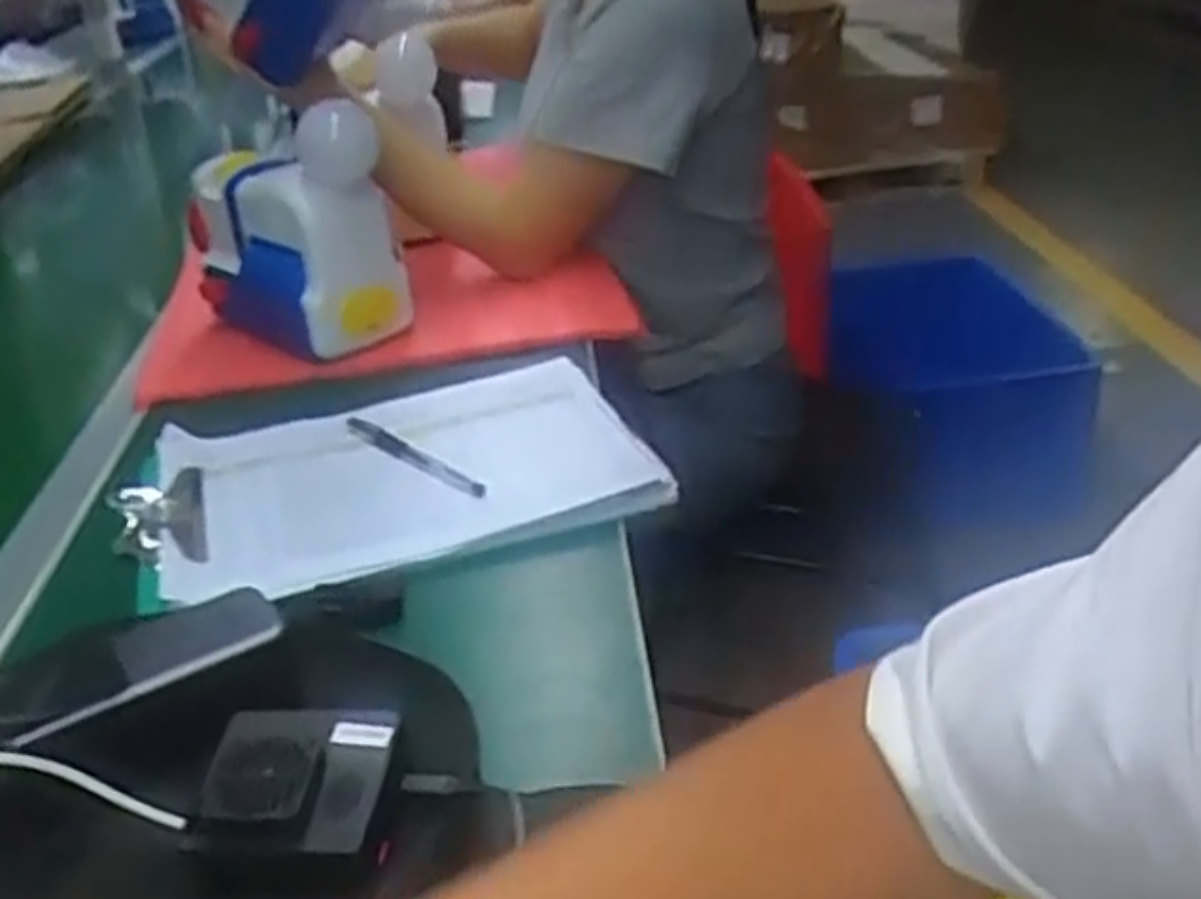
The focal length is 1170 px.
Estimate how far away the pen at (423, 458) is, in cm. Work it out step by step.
Edge pixels: (347, 420), (484, 496)
Real size across the line of sight ≈ 10.8 cm
Size in pixels = sqrt((484 - 347)^2 + (496 - 420)^2) = 157 px
Distance = focal length * real size / size in pixels = 1170 * 10.8 / 157 = 80.5 cm
